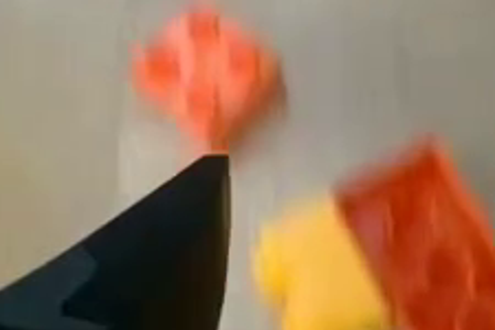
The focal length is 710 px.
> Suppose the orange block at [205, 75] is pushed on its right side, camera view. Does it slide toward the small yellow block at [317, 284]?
No.
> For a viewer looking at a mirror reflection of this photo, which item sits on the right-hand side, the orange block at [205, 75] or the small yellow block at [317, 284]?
The orange block.
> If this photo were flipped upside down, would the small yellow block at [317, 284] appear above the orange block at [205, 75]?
Yes.
